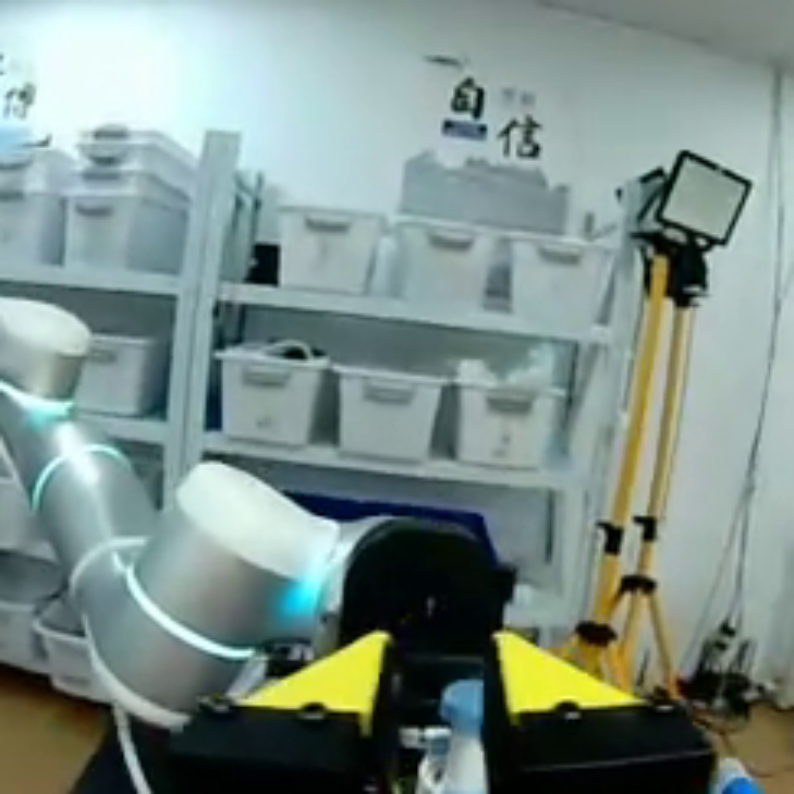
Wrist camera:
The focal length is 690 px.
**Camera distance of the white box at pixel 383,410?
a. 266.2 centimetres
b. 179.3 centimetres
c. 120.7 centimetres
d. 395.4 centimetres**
b. 179.3 centimetres

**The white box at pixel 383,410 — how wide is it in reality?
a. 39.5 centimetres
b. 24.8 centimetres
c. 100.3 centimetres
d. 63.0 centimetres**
b. 24.8 centimetres

